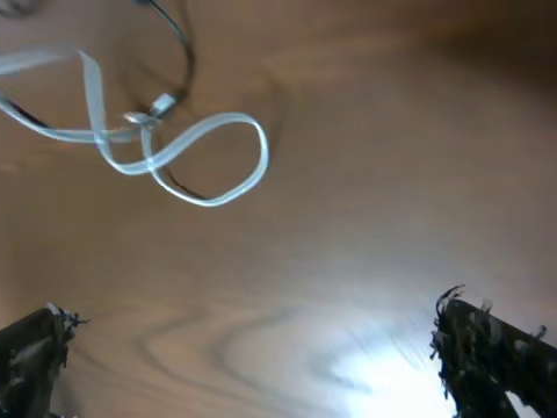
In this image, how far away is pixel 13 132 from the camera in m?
0.46

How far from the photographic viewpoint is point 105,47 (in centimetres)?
39.0

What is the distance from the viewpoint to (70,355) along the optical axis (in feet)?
1.38

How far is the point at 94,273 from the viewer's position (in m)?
0.40

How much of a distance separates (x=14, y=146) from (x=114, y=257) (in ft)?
0.76

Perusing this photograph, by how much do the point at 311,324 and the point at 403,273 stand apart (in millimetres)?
81

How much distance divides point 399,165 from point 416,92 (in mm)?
50

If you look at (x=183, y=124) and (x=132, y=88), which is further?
(x=132, y=88)

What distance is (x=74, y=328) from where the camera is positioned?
1.365 feet

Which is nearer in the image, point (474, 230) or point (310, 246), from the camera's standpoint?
point (474, 230)

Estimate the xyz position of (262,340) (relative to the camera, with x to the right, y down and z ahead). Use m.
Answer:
(-0.014, 0.110, 0.317)

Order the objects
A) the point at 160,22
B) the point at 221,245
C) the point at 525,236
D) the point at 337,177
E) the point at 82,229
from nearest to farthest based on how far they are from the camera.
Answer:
the point at 525,236 < the point at 337,177 < the point at 221,245 < the point at 160,22 < the point at 82,229

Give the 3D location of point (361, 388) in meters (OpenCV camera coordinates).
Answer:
(0.060, 0.132, 0.284)

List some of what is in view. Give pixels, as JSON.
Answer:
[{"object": "thin black strand", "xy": [190, 62]}]

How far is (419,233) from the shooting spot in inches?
10.48

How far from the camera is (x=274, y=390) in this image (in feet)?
1.03

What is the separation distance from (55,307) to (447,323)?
466 millimetres

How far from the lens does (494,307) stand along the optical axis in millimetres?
249
